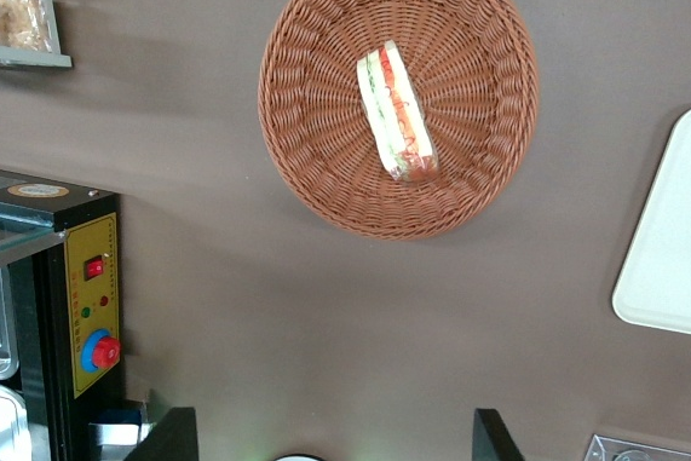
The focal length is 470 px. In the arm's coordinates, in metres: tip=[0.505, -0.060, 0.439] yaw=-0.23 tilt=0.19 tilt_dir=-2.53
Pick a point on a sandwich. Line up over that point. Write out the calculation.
Sandwich: pixel (395, 111)
Where the gripper would land: (405, 203)
Error right in the picture ≈ -0.006 m
Error up in the picture ≈ 0.102 m
Picture right, in the arm's axes = (cos(yaw), sin(yaw)) = (cos(-0.23), sin(-0.23)) = (0.974, -0.228)
Picture up, in the arm's axes = (-sin(yaw), cos(yaw)) = (0.228, 0.974)
Move = error right · picture right + error up · picture up = -0.006 · (0.974, -0.228) + 0.102 · (0.228, 0.974) = (0.017, 0.101) m
Target = tip + move = (0.505, -0.060) + (0.017, 0.101) = (0.522, 0.041) m
Distance to move = √(0.017² + 0.101²) = 0.102 m
Lined up already (within 0.02 m)? 0.102 ≥ 0.02, so no
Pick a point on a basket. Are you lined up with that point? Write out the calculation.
Basket: pixel (491, 151)
Where the gripper would land: (405, 203)
Error right in the picture ≈ 0.096 m
Error up in the picture ≈ 0.059 m
Picture right, in the arm's axes = (cos(yaw), sin(yaw)) = (cos(-0.23), sin(-0.23)) = (0.974, -0.228)
Picture up, in the arm's axes = (-sin(yaw), cos(yaw)) = (0.228, 0.974)
Move = error right · picture right + error up · picture up = 0.096 · (0.974, -0.228) + 0.059 · (0.228, 0.974) = (0.107, 0.036) m
Target = tip + move = (0.505, -0.060) + (0.107, 0.036) = (0.612, -0.024) m
Distance to move = √(0.107² + 0.036²) = 0.113 m
Lined up (within 0.02 m)? 0.113 ≥ 0.02, so no
